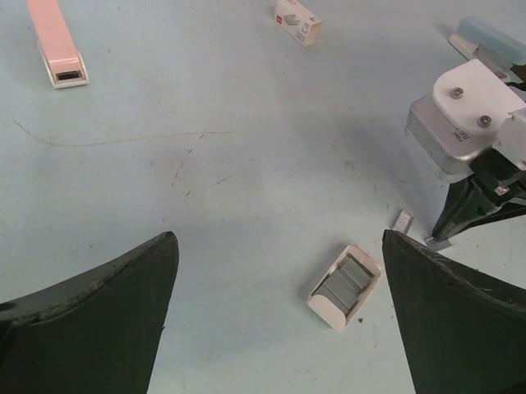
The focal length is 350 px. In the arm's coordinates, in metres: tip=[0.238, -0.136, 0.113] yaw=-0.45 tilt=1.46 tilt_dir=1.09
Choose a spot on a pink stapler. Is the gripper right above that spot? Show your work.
Pink stapler: pixel (62, 59)
Spot straight below the gripper: (239, 309)
Error right in the image ≈ -0.153 m
Error up in the image ≈ 0.172 m
Image right, in the arm's axes = (cos(yaw), sin(yaw)) = (cos(-0.45), sin(-0.45)) = (0.900, -0.435)
Image up, in the arm's axes = (-sin(yaw), cos(yaw)) = (0.435, 0.900)
Move = error right × image right + error up × image up = -0.153 × (0.900, -0.435) + 0.172 × (0.435, 0.900) = (-0.063, 0.221) m
Goal = tip + move = (0.238, -0.136) + (-0.063, 0.221) = (0.175, 0.085) m
Distance to move = √((-0.063)² + 0.221²) = 0.230 m
Lined up (within 0.02 m)? 0.230 ≥ 0.02, so no
